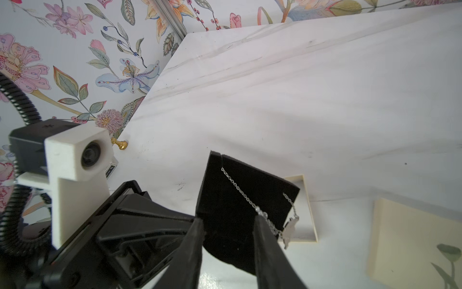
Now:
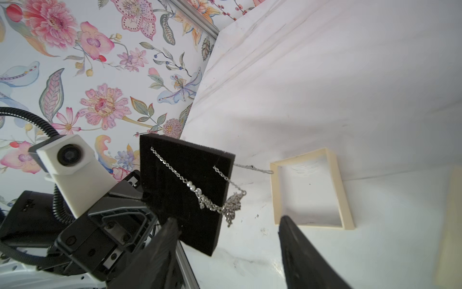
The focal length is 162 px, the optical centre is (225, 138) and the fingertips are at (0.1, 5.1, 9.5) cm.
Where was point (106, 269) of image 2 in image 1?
out of view
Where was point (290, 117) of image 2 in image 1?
[264, 141]
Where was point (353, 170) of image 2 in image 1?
[316, 194]
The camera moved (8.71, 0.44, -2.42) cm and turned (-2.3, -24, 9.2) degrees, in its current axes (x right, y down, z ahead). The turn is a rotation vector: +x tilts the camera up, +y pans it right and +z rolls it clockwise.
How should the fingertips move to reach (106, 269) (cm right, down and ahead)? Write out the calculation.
Same point in image 1: out of view, so can't triangulate
Depth: about 16.4 cm
Right of the camera: about -12.1 cm
Down from the camera: about 12.5 cm
From the fingertips = (right, down, depth) - fingertips = (-12.1, 12.5, 16.4) - (0.1, 5.1, 9.5) = (-12.2, 7.4, 6.9) cm
Would closing now pinch that exact spot? no
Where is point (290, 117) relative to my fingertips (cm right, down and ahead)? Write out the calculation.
Same point in image 1: (264, 141)
Lens distortion: small
Without the rotation = (264, 141) rotated by (2.3, 24, -9.2) degrees = (349, 120)
Parallax in x = 349 - 290 = 59 px
Pixels from centre = 349 - 225 = 124 px
Depth = (focal length * move right - pixels from centre * move ahead) / parallax = (162 * 8.71 - 124 * (-2.42)) / 59 = (1411.02 - (-300.08)) / 59 = 1711.1 / 59 = 29.0 cm
Right of the camera: about 11.6 cm
Down from the camera: about -3.5 cm
From the fingertips = (right, down, depth) - fingertips = (11.6, -3.5, 29.0) - (0.1, 5.1, 9.5) = (11.5, -8.6, 19.5) cm
Would closing now pinch that exact spot? no
